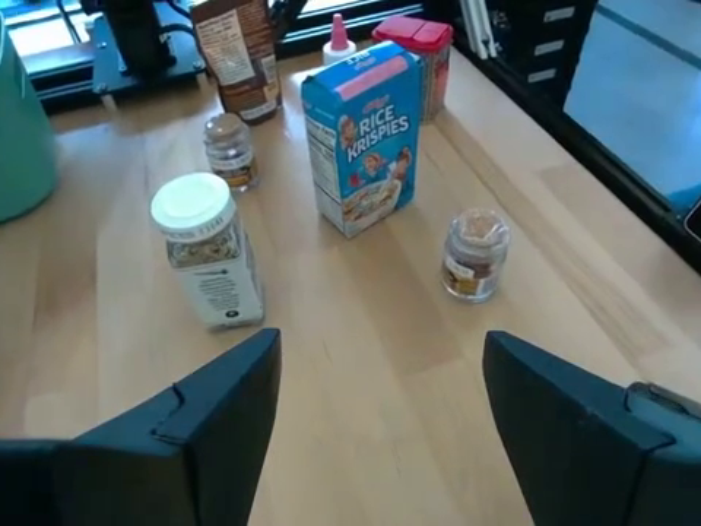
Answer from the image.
A curtain drawn across the picture starting from the left side would cover which first, the small spice jar at x=481, y=235 or the white-capped jar at x=194, y=214? The white-capped jar
Sweeping left in the camera image, does the gripper travel away from or toward the small spice jar at x=481, y=235? Away from
Sliding the white-capped jar at x=194, y=214 straight sideways out of the frame, which way is the shorter trip, left or right? Left
